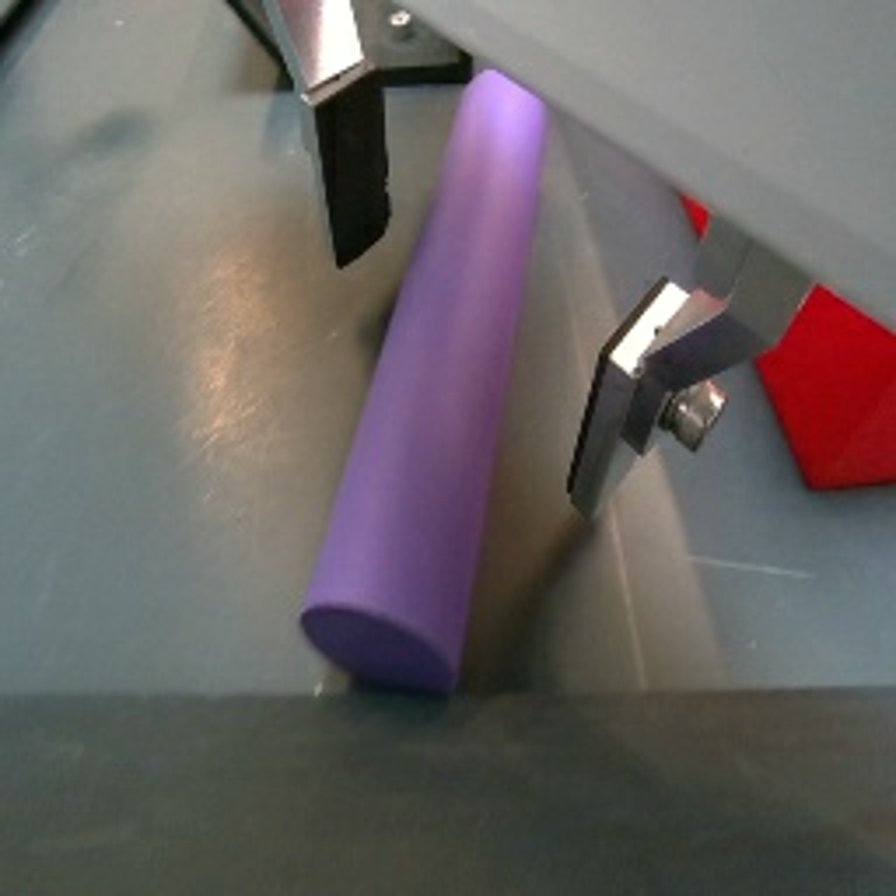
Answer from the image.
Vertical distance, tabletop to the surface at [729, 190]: 0.083 m
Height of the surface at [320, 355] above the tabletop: 0.000 m
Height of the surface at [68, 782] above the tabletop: 0.027 m
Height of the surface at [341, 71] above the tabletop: 0.053 m
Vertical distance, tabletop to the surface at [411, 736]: 0.018 m
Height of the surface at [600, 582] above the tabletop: 0.000 m
